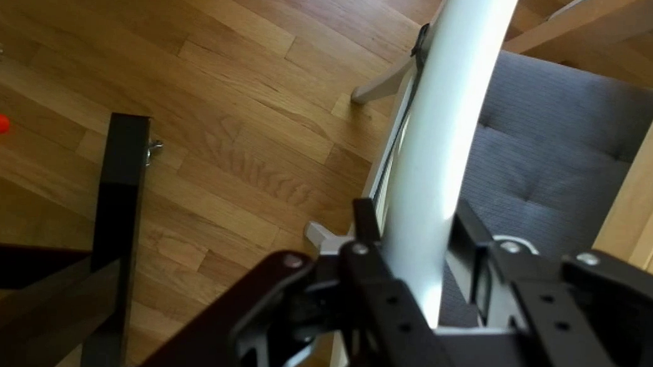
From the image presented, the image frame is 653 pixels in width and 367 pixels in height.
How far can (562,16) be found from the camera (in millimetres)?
946

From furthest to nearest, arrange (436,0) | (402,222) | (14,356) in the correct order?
(436,0)
(14,356)
(402,222)

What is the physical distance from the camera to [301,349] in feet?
0.399

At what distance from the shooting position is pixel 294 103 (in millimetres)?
1059

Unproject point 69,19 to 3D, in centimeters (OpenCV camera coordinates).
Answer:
(-55.4, -35.4, 98.4)

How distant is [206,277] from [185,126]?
1.134 feet

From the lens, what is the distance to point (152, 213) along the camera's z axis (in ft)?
3.365

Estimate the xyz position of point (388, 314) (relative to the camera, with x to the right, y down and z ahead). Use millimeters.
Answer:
(13, 26, 93)

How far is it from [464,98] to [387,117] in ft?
3.152

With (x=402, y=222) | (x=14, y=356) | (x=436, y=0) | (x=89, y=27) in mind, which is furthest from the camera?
(x=436, y=0)

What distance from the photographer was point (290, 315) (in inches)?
4.60

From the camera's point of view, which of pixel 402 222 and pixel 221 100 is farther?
pixel 221 100

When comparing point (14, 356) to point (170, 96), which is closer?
point (14, 356)

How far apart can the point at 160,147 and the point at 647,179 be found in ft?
2.942

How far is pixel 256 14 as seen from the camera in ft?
3.404

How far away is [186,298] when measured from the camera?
104.3 cm

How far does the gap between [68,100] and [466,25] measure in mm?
1049

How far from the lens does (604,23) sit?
0.797m

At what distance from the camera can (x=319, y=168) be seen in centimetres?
107.4

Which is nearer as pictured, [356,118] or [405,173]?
[405,173]

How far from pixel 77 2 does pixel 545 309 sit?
1.143m

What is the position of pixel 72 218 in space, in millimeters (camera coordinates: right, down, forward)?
(-555, 76, 1006)

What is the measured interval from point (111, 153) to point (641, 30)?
3.169 ft
